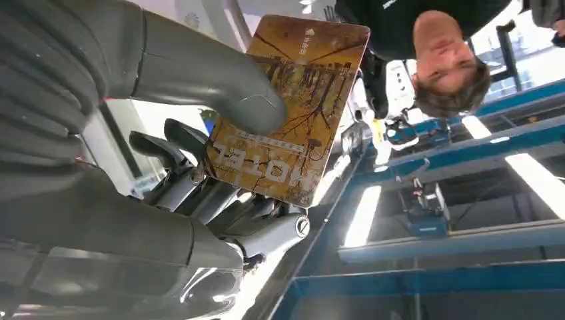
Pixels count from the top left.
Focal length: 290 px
The distance from the camera to pixel <368, 77> is 1.92m.
Measured from the camera, pixel <356, 111> is 1.91m away.
Taking depth into account, pixel <356, 111> and pixel <368, 77> are 0.24m apart.
Pixel <407, 130> appears at a camera distance of 2.06m.
